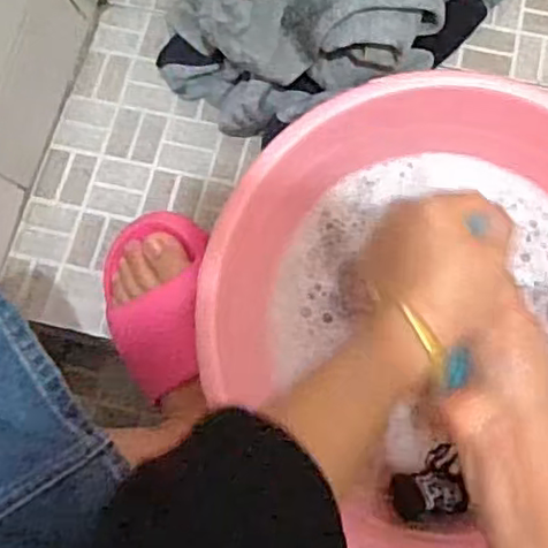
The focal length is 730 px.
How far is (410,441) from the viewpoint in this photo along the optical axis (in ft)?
1.932

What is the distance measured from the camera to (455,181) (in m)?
0.607

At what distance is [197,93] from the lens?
0.649m

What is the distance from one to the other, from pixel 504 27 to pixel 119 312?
1.389 feet

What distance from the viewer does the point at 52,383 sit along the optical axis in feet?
1.609

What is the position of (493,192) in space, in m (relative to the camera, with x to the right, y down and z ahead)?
(0.187, -0.069, 0.599)

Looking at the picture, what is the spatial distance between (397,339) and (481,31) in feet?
1.242

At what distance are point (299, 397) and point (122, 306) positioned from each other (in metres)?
0.257

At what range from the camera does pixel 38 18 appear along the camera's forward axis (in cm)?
60.6

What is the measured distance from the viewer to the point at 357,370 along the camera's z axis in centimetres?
38.8

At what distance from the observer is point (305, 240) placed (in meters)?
0.616

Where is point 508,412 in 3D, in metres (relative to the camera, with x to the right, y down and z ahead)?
(0.125, 0.071, 0.391)

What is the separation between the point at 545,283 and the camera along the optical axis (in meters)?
0.585

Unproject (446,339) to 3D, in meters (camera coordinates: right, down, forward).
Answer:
(0.095, 0.034, 0.400)

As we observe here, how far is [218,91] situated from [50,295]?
225 millimetres

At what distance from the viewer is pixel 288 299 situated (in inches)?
23.90
